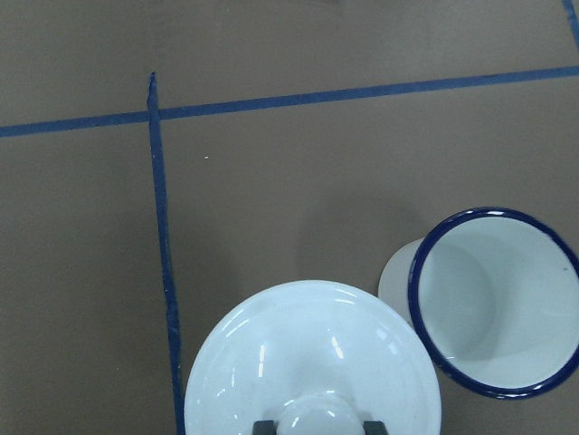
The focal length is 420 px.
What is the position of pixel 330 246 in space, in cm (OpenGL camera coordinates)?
(3.4, -2.2, -34.7)

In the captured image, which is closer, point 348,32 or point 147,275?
point 147,275

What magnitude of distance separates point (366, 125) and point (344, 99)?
0.031 meters

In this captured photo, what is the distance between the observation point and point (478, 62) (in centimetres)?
38.2

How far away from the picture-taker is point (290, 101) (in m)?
0.368

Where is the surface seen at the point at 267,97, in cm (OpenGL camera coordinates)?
(-1.9, 10.7, -36.8)

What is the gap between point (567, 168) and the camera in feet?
1.205

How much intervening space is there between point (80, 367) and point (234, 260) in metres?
0.144

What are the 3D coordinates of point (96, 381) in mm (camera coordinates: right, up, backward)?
(-149, -125, -322)

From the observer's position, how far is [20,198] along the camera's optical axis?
345 millimetres

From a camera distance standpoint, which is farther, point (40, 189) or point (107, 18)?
point (107, 18)

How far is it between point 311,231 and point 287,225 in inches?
0.83

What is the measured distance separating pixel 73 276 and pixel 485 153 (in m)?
0.360

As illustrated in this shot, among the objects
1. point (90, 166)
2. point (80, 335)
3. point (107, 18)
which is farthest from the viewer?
point (107, 18)

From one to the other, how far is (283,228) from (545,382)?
205mm

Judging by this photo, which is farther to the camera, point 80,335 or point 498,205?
point 498,205

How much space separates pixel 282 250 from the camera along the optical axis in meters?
0.345

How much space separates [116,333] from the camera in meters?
0.329

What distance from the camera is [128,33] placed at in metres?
0.375

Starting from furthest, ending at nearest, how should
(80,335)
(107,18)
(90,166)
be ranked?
(107,18), (90,166), (80,335)

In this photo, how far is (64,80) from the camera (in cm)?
36.4

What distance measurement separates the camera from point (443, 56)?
0.382m
